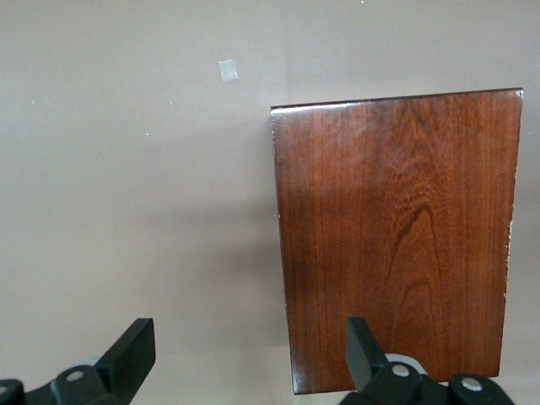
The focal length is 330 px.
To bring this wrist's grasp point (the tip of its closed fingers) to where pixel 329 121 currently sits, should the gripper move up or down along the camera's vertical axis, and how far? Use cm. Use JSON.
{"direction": "up", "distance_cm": 14.7}

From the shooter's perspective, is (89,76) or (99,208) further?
(99,208)

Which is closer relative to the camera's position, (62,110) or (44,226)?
(62,110)

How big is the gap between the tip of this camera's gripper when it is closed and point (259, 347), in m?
0.501

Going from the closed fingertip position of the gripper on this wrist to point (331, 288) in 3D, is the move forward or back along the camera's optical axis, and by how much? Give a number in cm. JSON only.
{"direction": "forward", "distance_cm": 20.6}

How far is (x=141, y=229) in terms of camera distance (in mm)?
566

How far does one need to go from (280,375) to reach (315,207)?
0.438 m

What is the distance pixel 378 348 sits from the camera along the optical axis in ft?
0.394

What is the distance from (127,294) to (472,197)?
0.562 meters

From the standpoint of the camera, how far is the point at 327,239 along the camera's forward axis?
1.171 feet

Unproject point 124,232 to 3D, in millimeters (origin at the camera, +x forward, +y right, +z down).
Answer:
(567, -258, 46)

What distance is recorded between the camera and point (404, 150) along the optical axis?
1.109 feet

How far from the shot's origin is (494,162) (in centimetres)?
34.3

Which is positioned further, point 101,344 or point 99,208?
point 101,344

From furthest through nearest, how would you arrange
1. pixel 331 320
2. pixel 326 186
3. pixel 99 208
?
pixel 99 208 → pixel 331 320 → pixel 326 186

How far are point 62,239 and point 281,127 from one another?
466 millimetres

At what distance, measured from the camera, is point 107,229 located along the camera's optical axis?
1.853 ft

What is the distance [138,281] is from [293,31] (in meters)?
0.496

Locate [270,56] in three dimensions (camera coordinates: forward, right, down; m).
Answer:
(0.511, -0.003, -0.234)

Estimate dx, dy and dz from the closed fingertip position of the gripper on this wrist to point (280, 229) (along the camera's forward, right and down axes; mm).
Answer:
(191, 19, -37)

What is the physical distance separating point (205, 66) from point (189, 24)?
65mm

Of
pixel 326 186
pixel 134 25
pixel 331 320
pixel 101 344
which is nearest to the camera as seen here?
pixel 326 186

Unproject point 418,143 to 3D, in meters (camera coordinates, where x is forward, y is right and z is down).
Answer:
(0.337, 0.151, -0.065)

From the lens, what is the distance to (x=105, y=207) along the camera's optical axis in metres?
0.557

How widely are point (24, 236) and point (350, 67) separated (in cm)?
62.3

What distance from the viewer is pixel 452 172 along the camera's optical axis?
1.130 feet

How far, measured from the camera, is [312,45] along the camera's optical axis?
509 mm
